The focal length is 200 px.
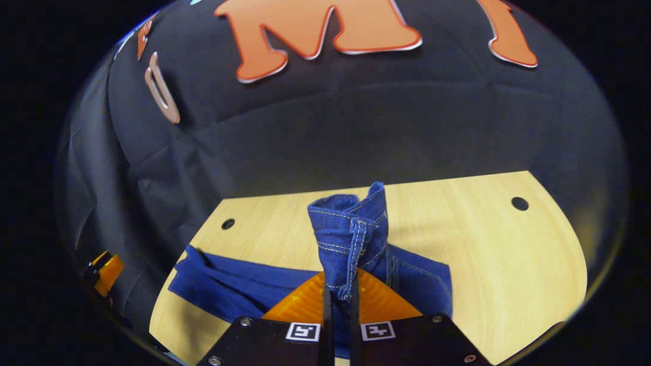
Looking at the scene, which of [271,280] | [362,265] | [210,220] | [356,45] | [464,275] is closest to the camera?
[362,265]

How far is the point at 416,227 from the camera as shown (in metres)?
0.385

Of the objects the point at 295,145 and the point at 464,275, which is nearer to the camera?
the point at 464,275

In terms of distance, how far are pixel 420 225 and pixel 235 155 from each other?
0.552 m

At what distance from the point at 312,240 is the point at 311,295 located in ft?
1.145

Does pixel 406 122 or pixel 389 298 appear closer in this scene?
pixel 389 298

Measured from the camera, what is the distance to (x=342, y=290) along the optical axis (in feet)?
0.363

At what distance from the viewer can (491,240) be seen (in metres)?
0.279

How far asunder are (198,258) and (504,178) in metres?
0.960

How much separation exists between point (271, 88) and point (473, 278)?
23.55 inches

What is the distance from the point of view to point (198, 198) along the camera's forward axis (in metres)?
0.764

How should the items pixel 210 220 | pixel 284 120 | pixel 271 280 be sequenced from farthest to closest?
pixel 210 220 > pixel 284 120 > pixel 271 280

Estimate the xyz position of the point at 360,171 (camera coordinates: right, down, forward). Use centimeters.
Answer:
(9.4, -3.5, 51.9)

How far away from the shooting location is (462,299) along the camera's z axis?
0.205 meters

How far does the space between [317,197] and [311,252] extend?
23.2cm

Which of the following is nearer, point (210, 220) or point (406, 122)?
point (406, 122)

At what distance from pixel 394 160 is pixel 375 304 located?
43.7 centimetres

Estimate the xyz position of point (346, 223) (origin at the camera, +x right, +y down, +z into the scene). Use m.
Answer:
(0.013, 0.028, 0.116)

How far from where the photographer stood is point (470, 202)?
0.393m

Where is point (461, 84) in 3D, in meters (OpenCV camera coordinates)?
(0.277, -0.239, 0.281)

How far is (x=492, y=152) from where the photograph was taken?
0.382 m

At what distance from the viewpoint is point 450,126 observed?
36.3 cm

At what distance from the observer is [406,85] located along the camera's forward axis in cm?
32.2
